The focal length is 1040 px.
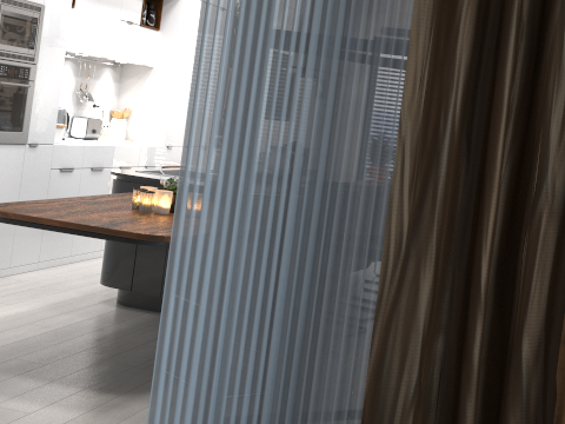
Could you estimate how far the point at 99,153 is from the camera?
8.73 m

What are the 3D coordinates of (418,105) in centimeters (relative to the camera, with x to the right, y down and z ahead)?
(28, -22, 214)

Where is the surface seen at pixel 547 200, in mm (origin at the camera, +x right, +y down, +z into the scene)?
(550, -22, 2133)

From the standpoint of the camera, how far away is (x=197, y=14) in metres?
10.1

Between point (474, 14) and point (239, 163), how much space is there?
652 millimetres

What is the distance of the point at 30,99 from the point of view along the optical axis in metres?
7.60

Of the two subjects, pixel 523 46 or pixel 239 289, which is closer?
pixel 523 46

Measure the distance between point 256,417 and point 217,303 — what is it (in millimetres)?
271

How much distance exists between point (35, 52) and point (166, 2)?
8.29 feet

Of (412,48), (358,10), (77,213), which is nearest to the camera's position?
(412,48)

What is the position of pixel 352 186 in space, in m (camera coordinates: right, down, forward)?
(0.16, -0.06, 2.32)

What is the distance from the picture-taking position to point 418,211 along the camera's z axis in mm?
2152

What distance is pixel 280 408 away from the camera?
7.91 ft

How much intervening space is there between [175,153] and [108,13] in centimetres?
175

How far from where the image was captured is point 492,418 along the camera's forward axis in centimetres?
221

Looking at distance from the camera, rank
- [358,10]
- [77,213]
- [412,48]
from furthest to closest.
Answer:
[77,213] > [358,10] > [412,48]

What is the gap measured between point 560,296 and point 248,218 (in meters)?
0.72

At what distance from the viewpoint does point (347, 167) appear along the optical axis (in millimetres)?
2337

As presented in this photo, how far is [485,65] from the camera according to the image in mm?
2162

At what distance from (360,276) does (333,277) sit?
0.06 metres

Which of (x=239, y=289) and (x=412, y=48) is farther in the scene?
(x=239, y=289)

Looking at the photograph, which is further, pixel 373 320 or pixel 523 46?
pixel 373 320

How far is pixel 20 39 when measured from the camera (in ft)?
24.9
